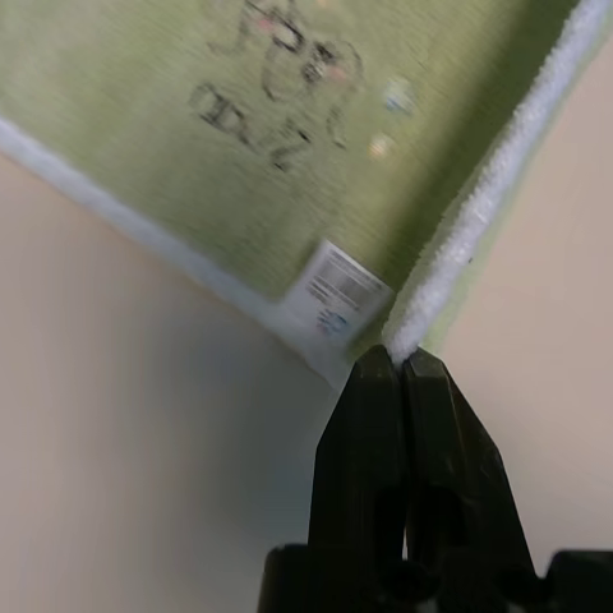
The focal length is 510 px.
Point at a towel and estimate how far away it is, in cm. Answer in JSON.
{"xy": [322, 156], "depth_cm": 15.8}
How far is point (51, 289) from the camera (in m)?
0.16
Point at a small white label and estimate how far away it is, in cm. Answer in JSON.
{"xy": [336, 296], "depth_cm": 16.0}
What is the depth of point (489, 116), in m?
0.15
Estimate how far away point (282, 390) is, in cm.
16.6
